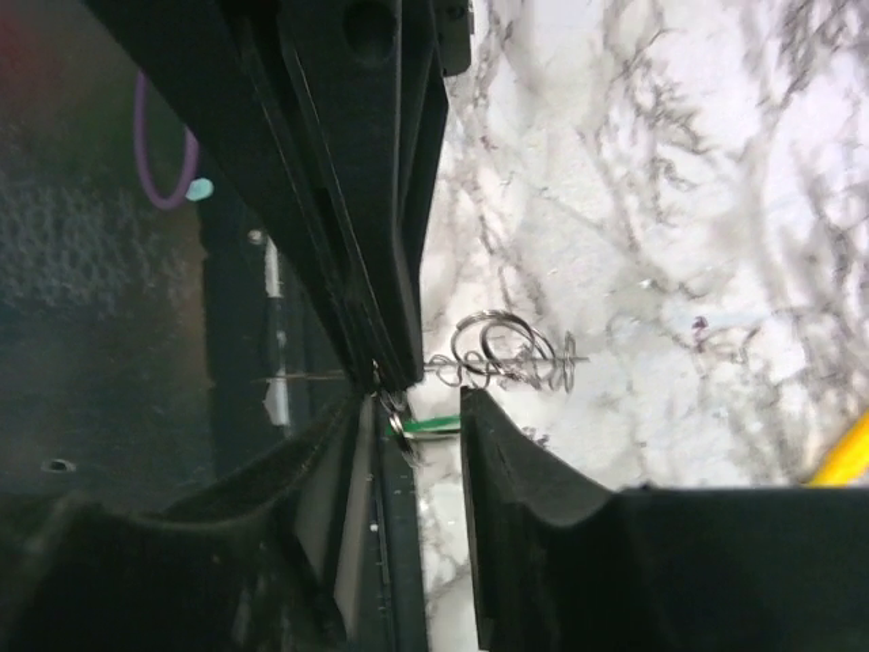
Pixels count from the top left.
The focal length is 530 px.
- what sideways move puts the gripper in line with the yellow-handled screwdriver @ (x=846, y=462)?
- Best guess: 26.6 cm to the right.
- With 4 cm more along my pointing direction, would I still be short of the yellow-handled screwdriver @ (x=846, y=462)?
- Yes
